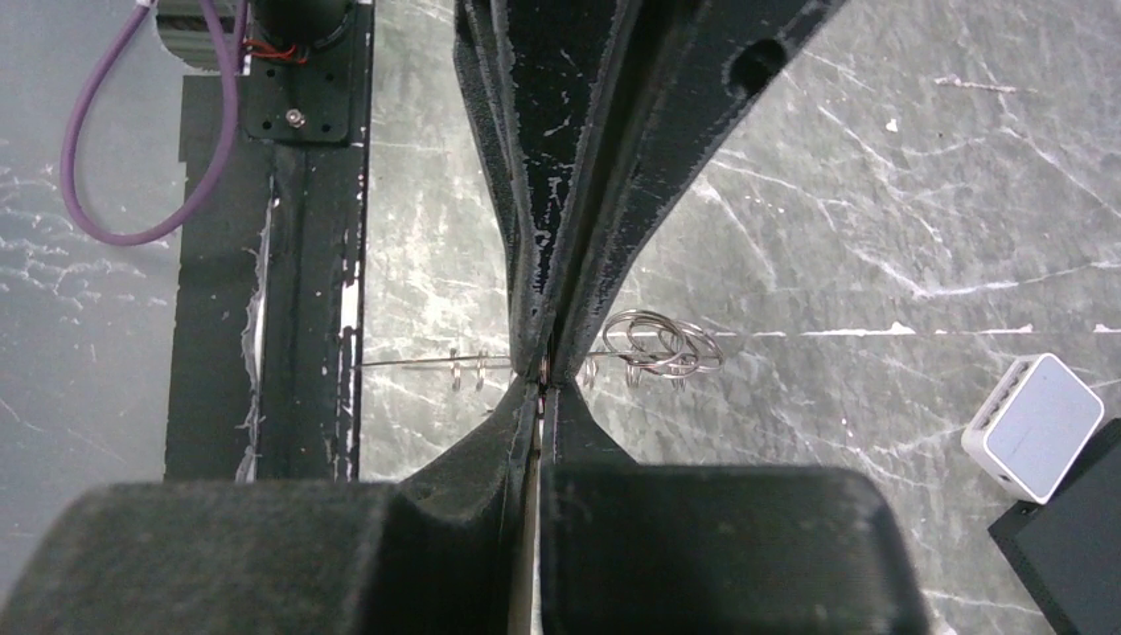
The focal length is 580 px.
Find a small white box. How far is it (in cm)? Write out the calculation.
Location: (1033, 426)
Opposite edges: (996, 480), (1073, 372)
Size in the image = √((1073 − 996)² + (480 − 372)²) = 133 px
True size ≈ 10.9 cm
Depth = focal length × true size ÷ size in the image = 580 × 10.9 ÷ 133 = 47.5 cm
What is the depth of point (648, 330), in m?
0.433
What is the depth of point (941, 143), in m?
0.498
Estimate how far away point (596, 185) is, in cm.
9.5
